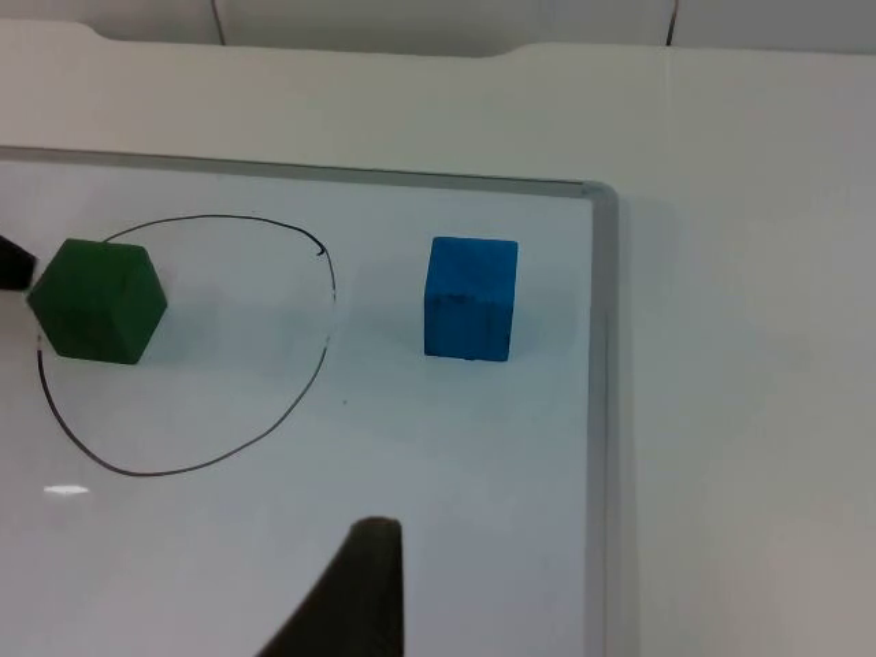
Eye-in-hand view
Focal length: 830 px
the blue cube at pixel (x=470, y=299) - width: 4.8 centimeters
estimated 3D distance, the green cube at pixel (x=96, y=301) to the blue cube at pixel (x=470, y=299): 20.0 centimeters
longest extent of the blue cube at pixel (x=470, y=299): 6.9 centimeters
